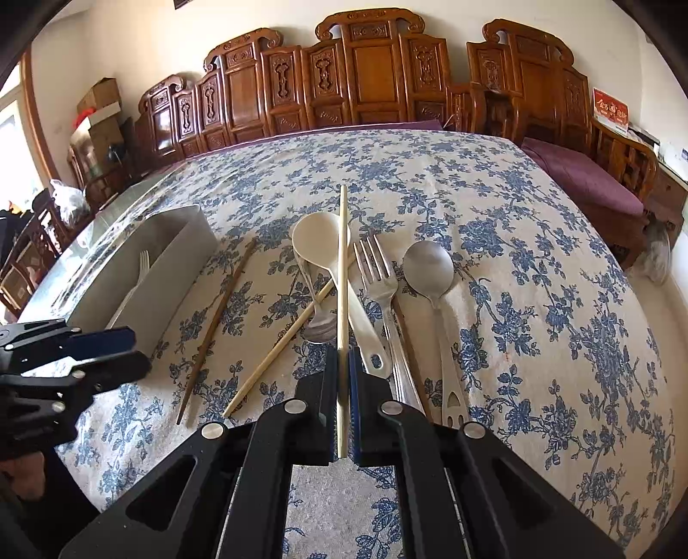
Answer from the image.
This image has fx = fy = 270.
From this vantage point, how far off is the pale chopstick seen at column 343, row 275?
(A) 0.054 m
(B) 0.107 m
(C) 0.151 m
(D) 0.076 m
C
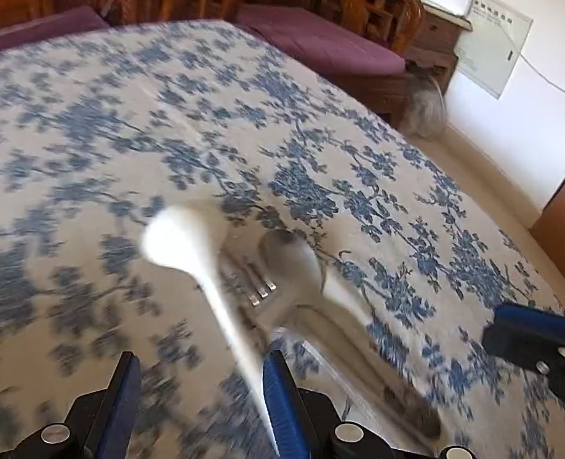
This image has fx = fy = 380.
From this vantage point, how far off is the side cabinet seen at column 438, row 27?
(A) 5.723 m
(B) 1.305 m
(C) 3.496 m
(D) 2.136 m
B
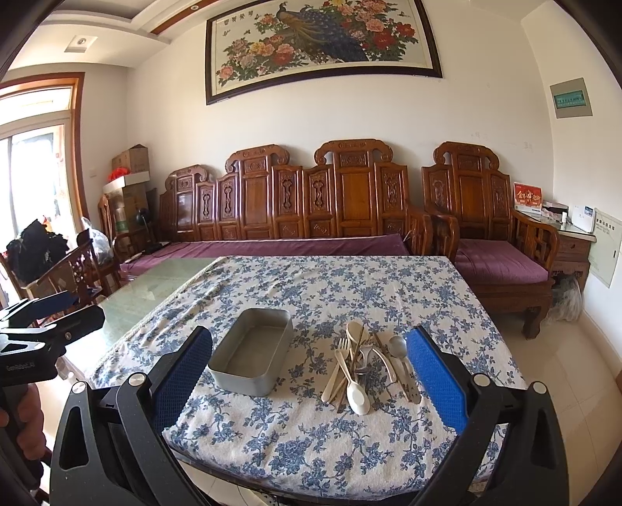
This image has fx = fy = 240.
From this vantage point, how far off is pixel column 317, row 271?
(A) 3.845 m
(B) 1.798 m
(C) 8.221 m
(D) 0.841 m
D
